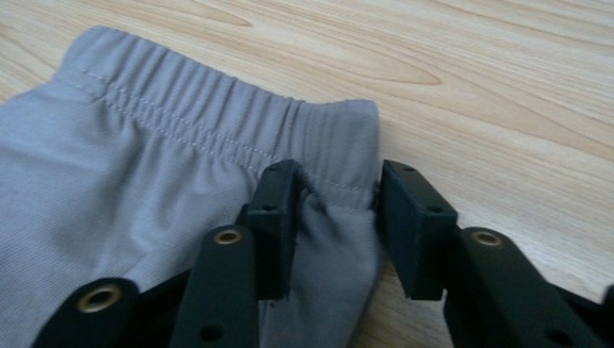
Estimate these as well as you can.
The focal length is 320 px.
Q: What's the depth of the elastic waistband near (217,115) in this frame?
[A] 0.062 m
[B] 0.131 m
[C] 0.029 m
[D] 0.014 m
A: [B]
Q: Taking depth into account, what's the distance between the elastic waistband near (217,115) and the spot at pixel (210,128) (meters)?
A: 0.007 m
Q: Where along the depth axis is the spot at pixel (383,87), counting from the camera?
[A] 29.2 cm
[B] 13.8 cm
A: [B]
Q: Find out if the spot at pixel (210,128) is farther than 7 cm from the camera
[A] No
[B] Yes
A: [B]
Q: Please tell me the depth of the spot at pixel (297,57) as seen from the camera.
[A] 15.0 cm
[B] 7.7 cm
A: [A]
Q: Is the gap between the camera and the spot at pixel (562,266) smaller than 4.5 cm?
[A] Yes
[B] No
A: [B]
